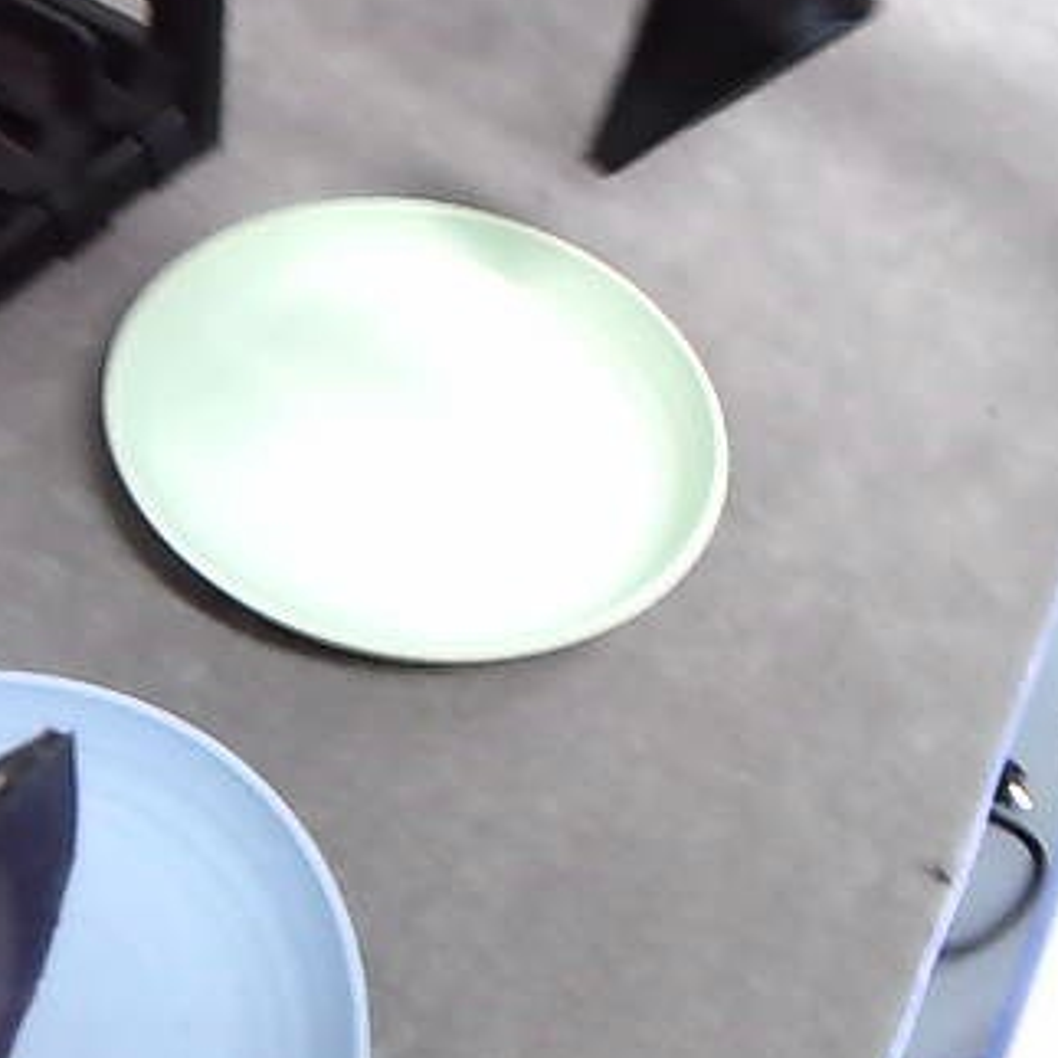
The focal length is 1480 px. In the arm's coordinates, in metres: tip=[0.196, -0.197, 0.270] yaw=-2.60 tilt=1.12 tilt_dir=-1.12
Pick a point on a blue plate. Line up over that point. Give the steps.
Blue plate: pixel (214, 1000)
Going straight down, the gripper lands: below the picture
Gap right in the picture ~ -0.048 m
Gap up in the picture ~ 0.086 m
Picture right, in the arm's axes = (cos(yaw), sin(yaw)) = (cos(-2.60), sin(-2.60)) = (-0.857, -0.516)
Picture up, in the arm's axes = (-sin(yaw), cos(yaw)) = (0.516, -0.857)
Move = gap right * picture right + gap up * picture up = -0.048 * (-0.857, -0.516) + 0.086 * (0.516, -0.857) = (0.086, -0.049) m
Target = tip + move = (0.196, -0.197) + (0.086, -0.049) = (0.282, -0.246) m
Length of the move = sqrt(0.086**2 + (-0.049)**2) = 0.099 m
Already lined up (within 0.02 m)? 0.099 >= 0.02, so no
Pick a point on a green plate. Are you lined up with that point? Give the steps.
Green plate: pixel (411, 424)
Going straight down, the gripper lands: below the picture
Gap right in the picture ~ -0.016 m
Gap up in the picture ~ 0.288 m
Picture right, in the arm's axes = (cos(yaw), sin(yaw)) = (cos(-2.60), sin(-2.60)) = (-0.857, -0.516)
Picture up, in the arm's axes = (-sin(yaw), cos(yaw)) = (0.516, -0.857)
Move = gap right * picture right + gap up * picture up = -0.016 * (-0.857, -0.516) + 0.288 * (0.516, -0.857) = (0.162, -0.239) m
Target = tip + move = (0.196, -0.197) + (0.162, -0.239) = (0.358, -0.436) m
Length of the move = sqrt(0.162**2 + (-0.239)**2) = 0.289 m
Lined up (within 0.02 m)? 0.289 >= 0.02, so no
